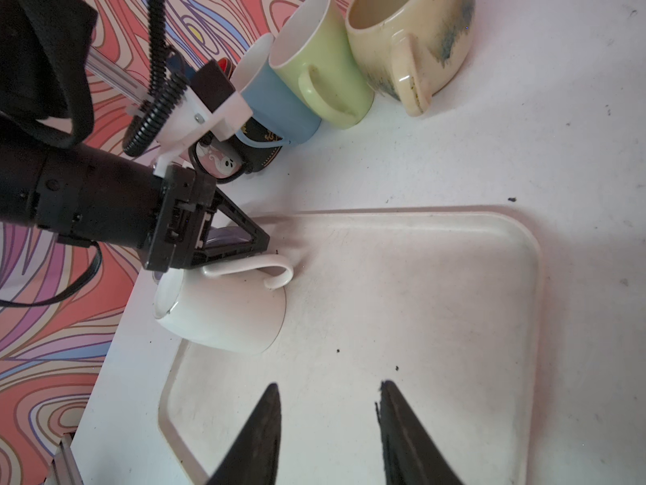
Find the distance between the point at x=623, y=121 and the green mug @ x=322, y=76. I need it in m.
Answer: 0.221 m.
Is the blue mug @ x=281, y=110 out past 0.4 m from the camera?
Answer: Nope.
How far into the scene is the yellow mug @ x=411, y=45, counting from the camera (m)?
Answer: 0.195 m.
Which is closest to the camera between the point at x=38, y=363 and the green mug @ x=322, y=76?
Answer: The green mug @ x=322, y=76.
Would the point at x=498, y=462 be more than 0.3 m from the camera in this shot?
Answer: Nope.
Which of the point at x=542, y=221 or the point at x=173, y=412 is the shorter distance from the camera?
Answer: The point at x=542, y=221.
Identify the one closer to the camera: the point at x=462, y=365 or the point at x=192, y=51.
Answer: The point at x=462, y=365.
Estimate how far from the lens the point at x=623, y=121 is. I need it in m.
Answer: 0.160 m.
